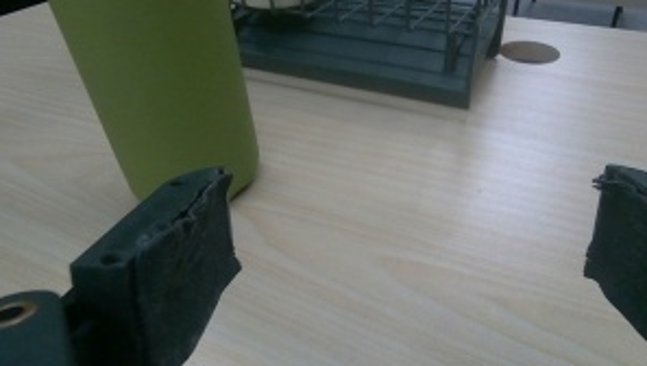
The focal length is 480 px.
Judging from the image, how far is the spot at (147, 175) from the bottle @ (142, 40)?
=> 70 mm.
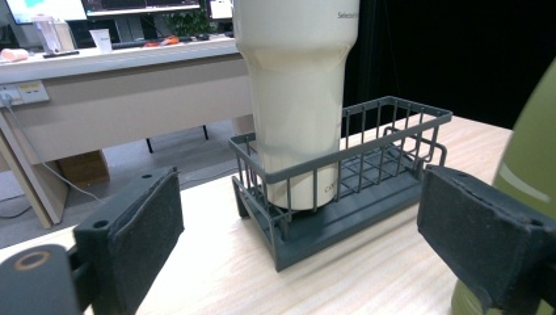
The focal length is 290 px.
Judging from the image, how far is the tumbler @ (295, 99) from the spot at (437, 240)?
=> 155 mm.
